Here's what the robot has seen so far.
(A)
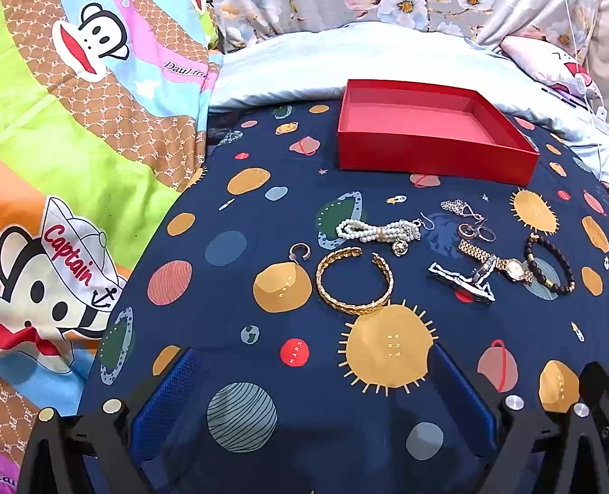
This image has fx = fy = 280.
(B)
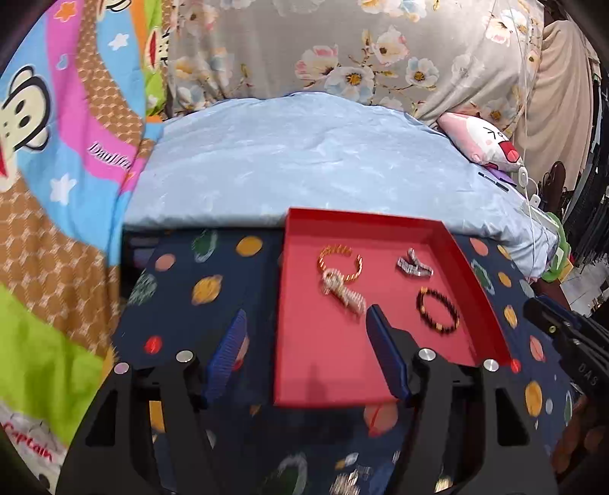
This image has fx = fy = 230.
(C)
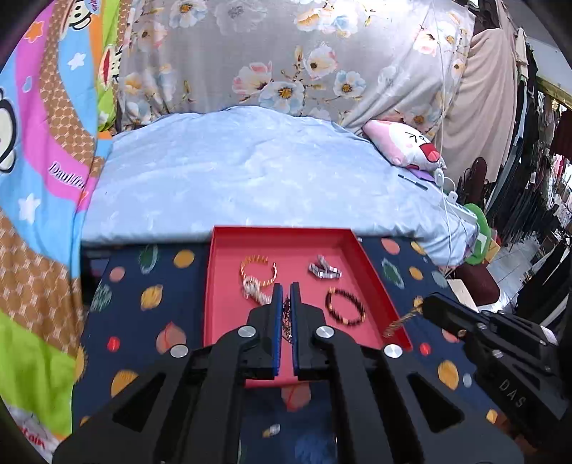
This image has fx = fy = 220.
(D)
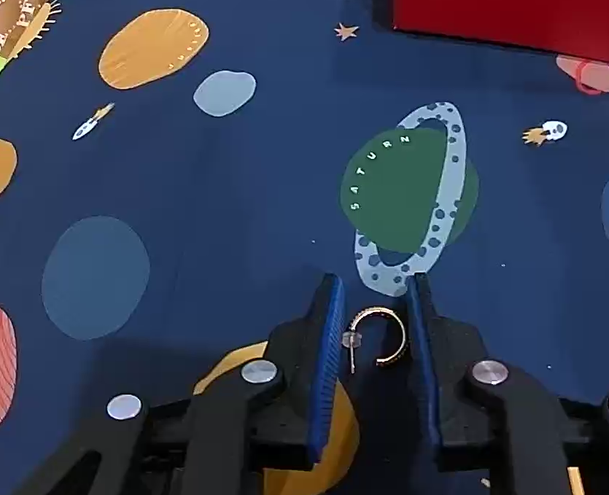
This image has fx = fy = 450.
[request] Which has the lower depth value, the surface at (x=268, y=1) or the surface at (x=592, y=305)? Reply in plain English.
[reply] Between the surface at (x=268, y=1) and the surface at (x=592, y=305), the one closer to the camera is the surface at (x=592, y=305).
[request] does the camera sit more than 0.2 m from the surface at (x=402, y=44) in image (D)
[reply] Nope.
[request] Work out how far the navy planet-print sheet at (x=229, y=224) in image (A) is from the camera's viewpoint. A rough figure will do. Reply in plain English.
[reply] The estimated depth of the navy planet-print sheet at (x=229, y=224) in image (A) from the camera is 0.27 m.
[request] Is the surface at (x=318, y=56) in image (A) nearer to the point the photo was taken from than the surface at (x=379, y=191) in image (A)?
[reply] Nope.
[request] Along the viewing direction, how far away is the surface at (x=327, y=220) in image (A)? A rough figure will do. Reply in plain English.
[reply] The camera is separated from the surface at (x=327, y=220) in image (A) by 0.26 m.
